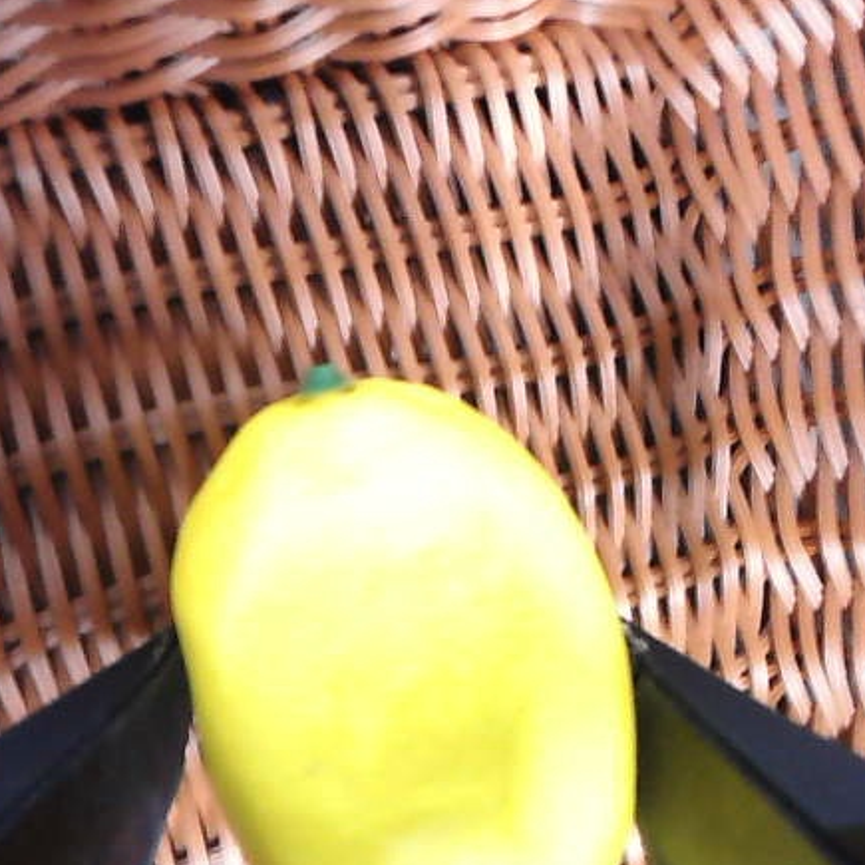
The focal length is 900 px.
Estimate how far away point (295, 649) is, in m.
0.101
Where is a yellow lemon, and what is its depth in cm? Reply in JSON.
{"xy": [404, 681], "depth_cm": 10.1}
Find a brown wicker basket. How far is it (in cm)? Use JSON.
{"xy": [643, 287], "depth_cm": 15.7}
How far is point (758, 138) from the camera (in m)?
0.146
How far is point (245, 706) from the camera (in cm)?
10.2
